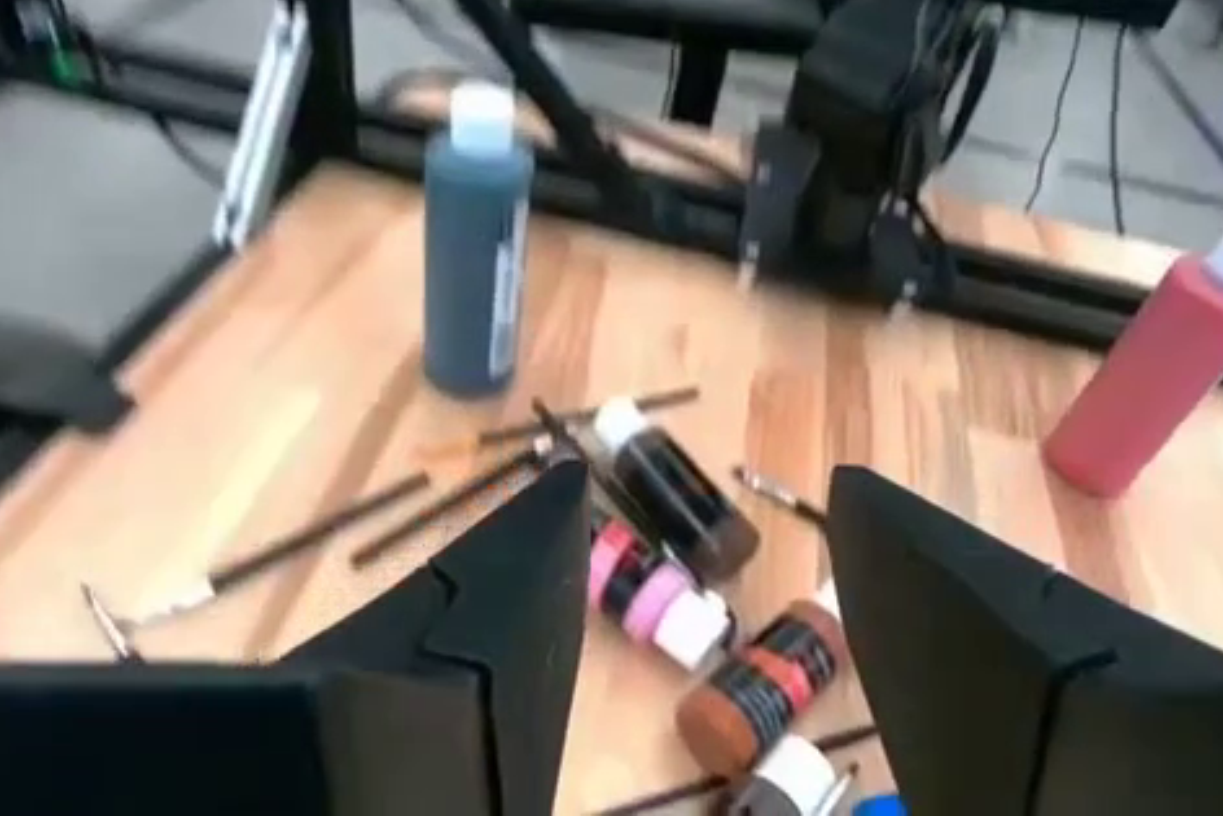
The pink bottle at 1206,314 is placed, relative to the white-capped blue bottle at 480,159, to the right in this shot.
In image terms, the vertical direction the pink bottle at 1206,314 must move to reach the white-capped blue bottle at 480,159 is up.
